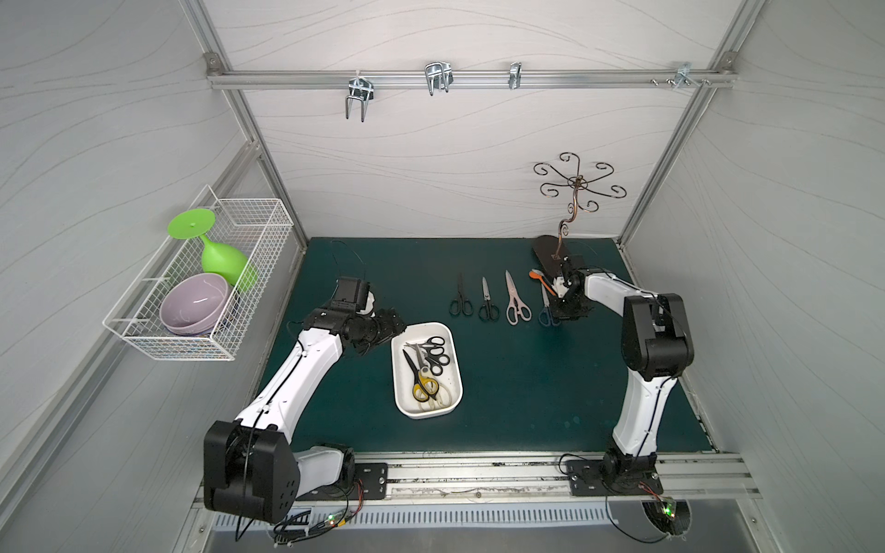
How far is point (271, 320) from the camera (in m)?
1.057
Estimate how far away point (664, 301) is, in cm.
59.6
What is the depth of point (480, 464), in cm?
78.7
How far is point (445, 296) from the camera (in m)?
1.079
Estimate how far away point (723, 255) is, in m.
0.821
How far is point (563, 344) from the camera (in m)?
0.998
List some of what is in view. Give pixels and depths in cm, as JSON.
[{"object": "large black scissors", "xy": [463, 305], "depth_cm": 106.1}, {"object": "black handled steel scissors", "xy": [489, 311], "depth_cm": 103.3}, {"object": "pink scissors", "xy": [517, 309], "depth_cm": 104.5}, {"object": "brown metal hook stand", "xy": [553, 253], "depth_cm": 116.2}]
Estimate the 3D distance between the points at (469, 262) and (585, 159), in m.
0.489
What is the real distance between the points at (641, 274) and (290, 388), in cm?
116.0
